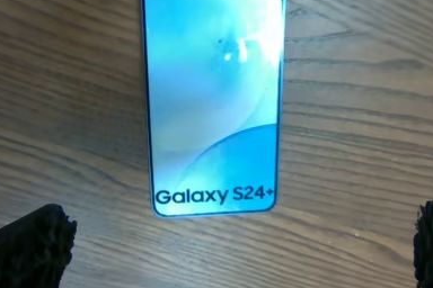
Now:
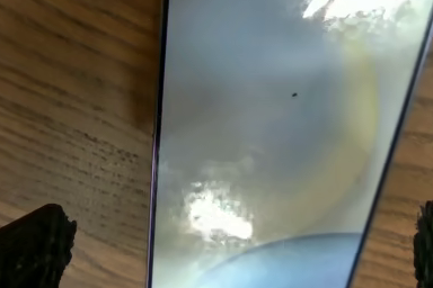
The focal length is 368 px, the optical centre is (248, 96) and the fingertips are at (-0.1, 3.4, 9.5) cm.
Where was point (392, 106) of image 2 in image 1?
[275, 44]
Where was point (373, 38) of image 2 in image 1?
[255, 7]
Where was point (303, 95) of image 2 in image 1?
[224, 43]
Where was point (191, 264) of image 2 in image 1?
[177, 165]
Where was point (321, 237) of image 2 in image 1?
[251, 130]
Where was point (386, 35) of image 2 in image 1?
[261, 4]
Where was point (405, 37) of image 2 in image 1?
[272, 4]
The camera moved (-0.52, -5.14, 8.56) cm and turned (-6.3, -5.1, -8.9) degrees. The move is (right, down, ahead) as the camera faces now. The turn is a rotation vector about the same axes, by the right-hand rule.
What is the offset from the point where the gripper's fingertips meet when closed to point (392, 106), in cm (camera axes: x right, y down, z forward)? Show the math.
Same point in image 1: (275, 44)
Lens distortion: small
Without the rotation = (275, 44) rotated by (6.3, 5.1, 8.9) degrees = (320, 9)
Disparity in y = 9 − 106 = -97 px
Pixels from centre = 9 − 96 = -87 px
Depth = (focal length × move down − pixels from centre × move ahead) ÷ disparity = (368 × (-5.14) − (-87) × 8.56) ÷ (-97) = (-1891.52 − (-744.72)) ÷ (-97) = -1146.8 ÷ (-97) = 11.8 cm
Right of the camera = (x − centre x) × depth ÷ focal length = (392 − 248) × 11.8 ÷ 368 = 4.6 cm
Down from the camera = (y − centre y) × depth ÷ focal length = (106 − 96) × 11.8 ÷ 368 = 0.3 cm
From the fingertips = (right, down, depth) − fingertips = (4.6, 0.3, 11.8) − (-0.1, 3.4, 9.5) = (4.7, -3.1, 2.3) cm
Is that point where the fingertips would close? no
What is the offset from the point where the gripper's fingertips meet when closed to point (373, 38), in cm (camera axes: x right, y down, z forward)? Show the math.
Same point in image 1: (255, 7)
Lens distortion: small
Without the rotation = (255, 7) rotated by (6.3, 5.1, 8.9) degrees = (306, -33)
Disparity in y = -33 − 38 = -71 px
Pixels from centre = -33 − 96 = -129 px
Depth = (focal length × move down − pixels from centre × move ahead) ÷ disparity = (368 × (-5.14) − (-129) × 8.56) ÷ (-71) = (-1891.52 − (-1104.24)) ÷ (-71) = -787.28 ÷ (-71) = 11.1 cm
Right of the camera = (x − centre x) × depth ÷ focal length = (373 − 248) × 11.1 ÷ 368 = 3.8 cm
Down from the camera = (y − centre y) × depth ÷ focal length = (38 − 96) × 11.1 ÷ 368 = -1.7 cm
From the fingertips = (right, down, depth) − fingertips = (3.8, -1.7, 11.1) − (-0.1, 3.4, 9.5) = (3.9, -5.1, 1.6) cm
Is that point where the fingertips would close? no
